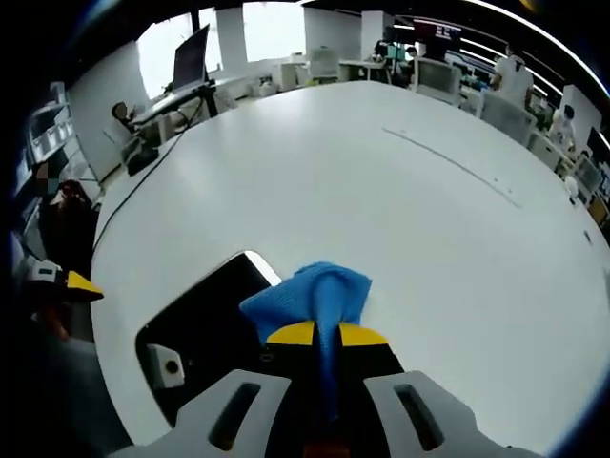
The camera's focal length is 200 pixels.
For the spot at (320, 360) versus the spot at (312, 153), closer to the camera is the spot at (320, 360).
For the spot at (283, 254) versus the spot at (468, 189), closer to the camera is the spot at (283, 254).
For the spot at (294, 165) versus the spot at (243, 260), closer to the camera is the spot at (243, 260).
